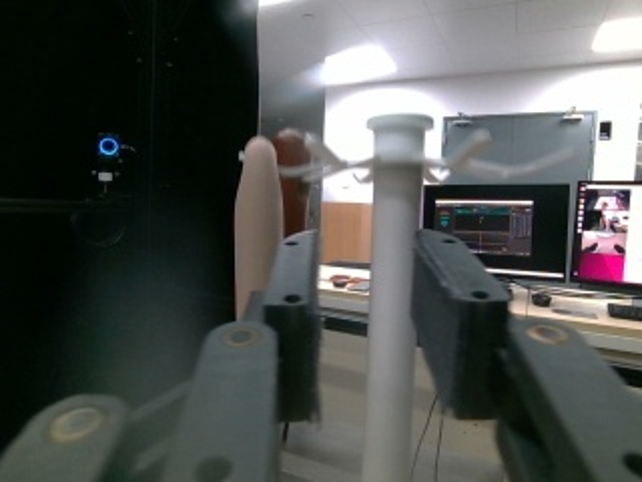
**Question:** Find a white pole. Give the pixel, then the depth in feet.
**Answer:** [392, 302], 0.5 feet

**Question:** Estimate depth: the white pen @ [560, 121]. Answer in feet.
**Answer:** White pen not found.

